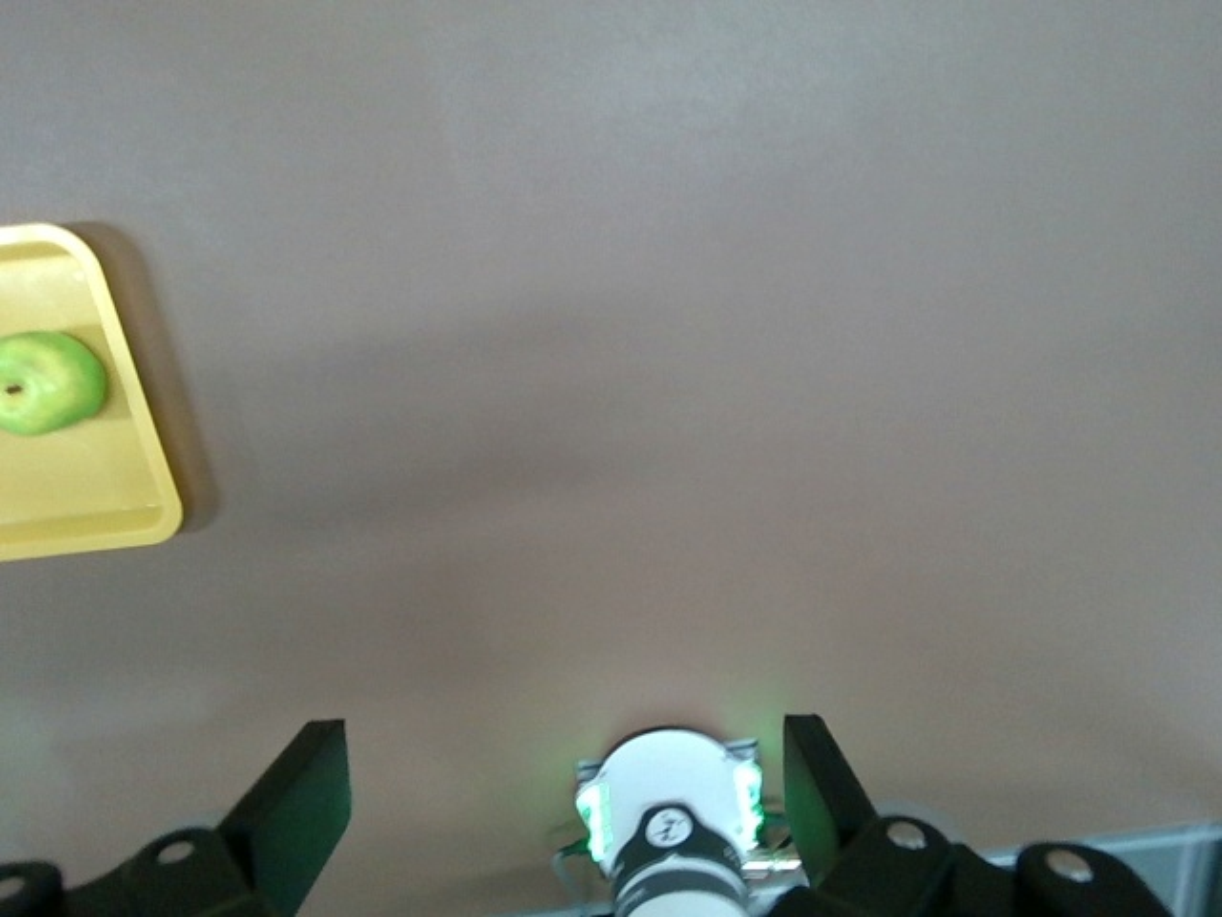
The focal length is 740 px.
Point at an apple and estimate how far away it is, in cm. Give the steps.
Location: (42, 381)
Endpoints: (54, 331), (54, 430)
Size in pixels = 430 - 331 = 99 px
Real size ≈ 7.5 cm
Depth = focal length * real size / size in pixels = 740 * 7.5 / 99 = 56.1 cm
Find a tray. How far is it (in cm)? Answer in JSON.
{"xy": [86, 511], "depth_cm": 64.8}
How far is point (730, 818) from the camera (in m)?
0.676
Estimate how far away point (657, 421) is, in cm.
62.9
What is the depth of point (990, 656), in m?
0.722
